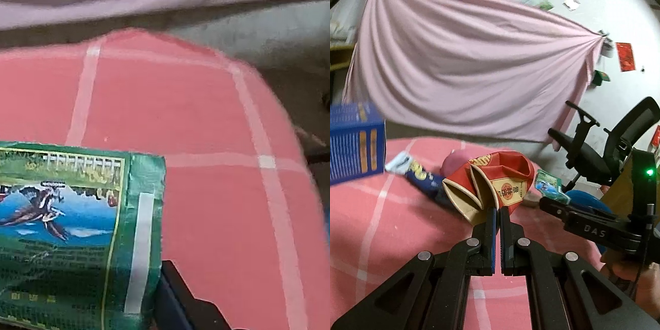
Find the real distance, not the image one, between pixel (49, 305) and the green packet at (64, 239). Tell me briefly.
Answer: Around 1.9 cm, point to point.
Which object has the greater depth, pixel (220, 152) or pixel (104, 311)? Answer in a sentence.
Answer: It's pixel (220, 152).
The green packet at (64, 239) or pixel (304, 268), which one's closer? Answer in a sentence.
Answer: The nearer one is the green packet at (64, 239).
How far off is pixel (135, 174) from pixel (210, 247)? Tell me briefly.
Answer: Around 5.3 cm.
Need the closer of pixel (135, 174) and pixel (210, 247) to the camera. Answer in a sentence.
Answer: The nearer one is pixel (135, 174).
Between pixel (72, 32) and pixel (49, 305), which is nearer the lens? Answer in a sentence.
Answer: I'd say pixel (49, 305).
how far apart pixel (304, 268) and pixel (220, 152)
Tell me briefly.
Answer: Approximately 7.4 cm.
